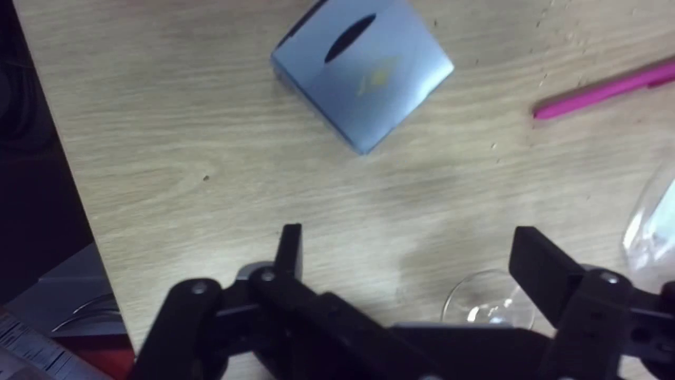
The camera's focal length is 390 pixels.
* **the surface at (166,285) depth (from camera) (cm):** 27.5
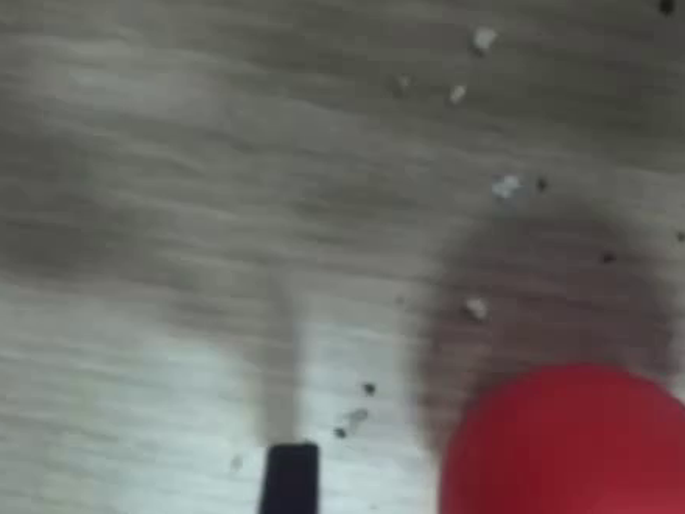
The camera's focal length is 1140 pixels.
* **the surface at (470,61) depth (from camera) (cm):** 16.3
